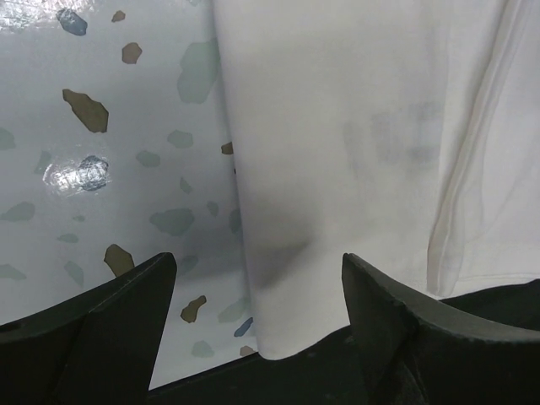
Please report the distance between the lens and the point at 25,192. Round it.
13cm

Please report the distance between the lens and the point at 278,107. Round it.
15cm

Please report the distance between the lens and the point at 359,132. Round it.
16cm

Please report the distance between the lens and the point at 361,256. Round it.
19cm

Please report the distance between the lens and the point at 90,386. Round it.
8cm

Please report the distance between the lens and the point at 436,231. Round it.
20cm

